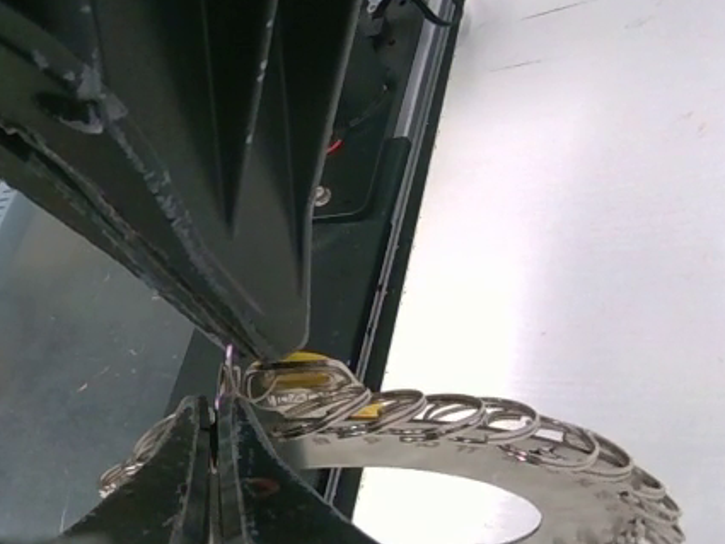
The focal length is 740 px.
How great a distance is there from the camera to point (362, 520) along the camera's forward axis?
1.221ft

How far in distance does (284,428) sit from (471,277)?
290 mm

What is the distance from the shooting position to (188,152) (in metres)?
0.12

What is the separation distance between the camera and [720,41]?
0.43 m

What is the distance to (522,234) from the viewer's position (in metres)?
0.42

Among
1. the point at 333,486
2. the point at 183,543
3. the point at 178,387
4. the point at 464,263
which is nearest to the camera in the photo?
the point at 183,543

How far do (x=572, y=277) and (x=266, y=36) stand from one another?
0.31 metres

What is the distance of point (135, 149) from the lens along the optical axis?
0.312 ft

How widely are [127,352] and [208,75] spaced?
1.449ft

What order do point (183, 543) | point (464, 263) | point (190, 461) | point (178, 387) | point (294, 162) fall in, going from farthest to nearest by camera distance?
point (178, 387)
point (464, 263)
point (294, 162)
point (190, 461)
point (183, 543)

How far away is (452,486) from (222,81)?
0.935ft

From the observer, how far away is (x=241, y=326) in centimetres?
13.7

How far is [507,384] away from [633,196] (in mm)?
116

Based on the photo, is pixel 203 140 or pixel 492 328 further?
pixel 492 328

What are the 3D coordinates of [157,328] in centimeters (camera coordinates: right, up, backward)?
(-14.9, -4.1, -52.0)

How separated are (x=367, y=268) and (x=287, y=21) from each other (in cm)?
33.1

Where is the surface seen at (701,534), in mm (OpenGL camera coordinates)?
(130, -103, -309)

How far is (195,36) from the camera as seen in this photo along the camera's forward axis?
114 millimetres

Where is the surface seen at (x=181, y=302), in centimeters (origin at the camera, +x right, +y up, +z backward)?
(-3.3, -0.6, -13.3)

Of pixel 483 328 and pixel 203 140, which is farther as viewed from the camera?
pixel 483 328

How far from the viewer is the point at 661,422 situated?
0.34 m

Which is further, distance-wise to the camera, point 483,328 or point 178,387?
point 178,387

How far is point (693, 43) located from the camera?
44.1 cm
